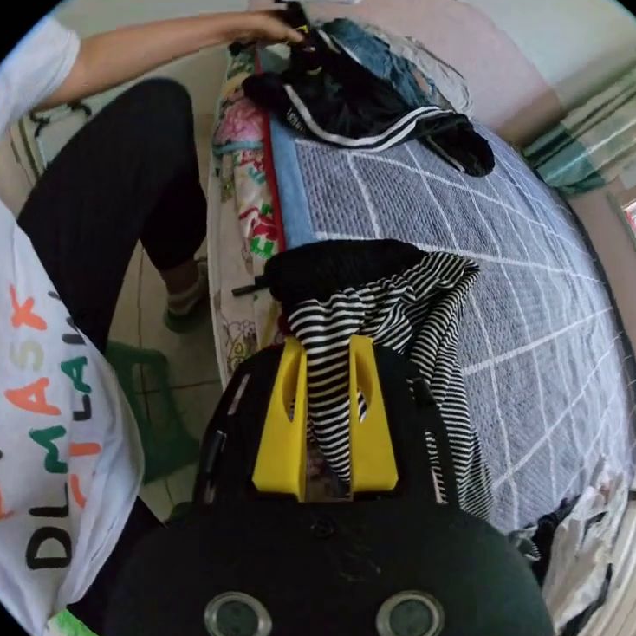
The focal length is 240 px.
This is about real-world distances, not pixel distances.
Next, the distance between the point at (336, 489) and the point at (245, 455).

Approximately 15.2 centimetres

Camera-to-point at (336, 489) range?

Approximately 17.0 centimetres

Checking: how far is the point at (231, 147) from my camera right now?

Approximately 26.8 centimetres

how about the point at (399, 213), is it farther than 56 centimetres from the camera

No

Between the point at (287, 458) and the point at (493, 285), how far is it?

Approximately 39.5 centimetres

